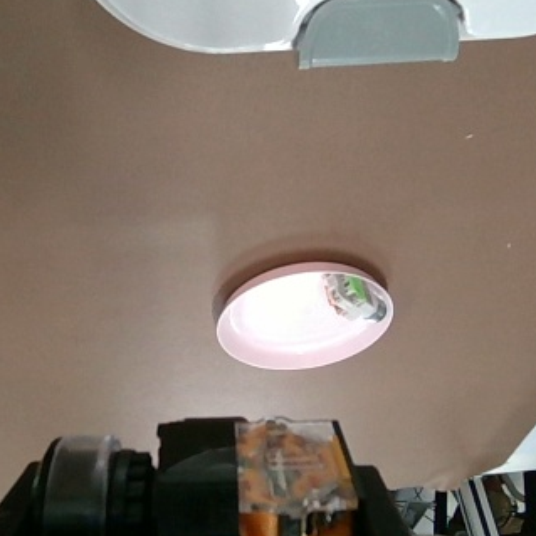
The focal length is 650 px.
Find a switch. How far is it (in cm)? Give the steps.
Location: (291, 489)
Opposite edges: (158, 521), (353, 521)
Size in pixels = 353 - 158 = 195 px
Real size: about 3.9 cm
Depth = focal length * real size / size in pixels = 650 * 3.9 / 195 = 13.0 cm
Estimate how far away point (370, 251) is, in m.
0.616
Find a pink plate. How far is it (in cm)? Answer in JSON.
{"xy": [273, 328], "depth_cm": 69.3}
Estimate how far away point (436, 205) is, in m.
0.574
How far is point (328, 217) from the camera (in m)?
0.572
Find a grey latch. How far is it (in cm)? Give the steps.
Location: (377, 27)
Opposite edges: (297, 33), (465, 23)
Size in pixels = sqrt((465 - 297)^2 + (33 - 23)^2) = 168 px
Real size: about 6.6 cm
Depth = focal length * real size / size in pixels = 650 * 6.6 / 168 = 25.5 cm
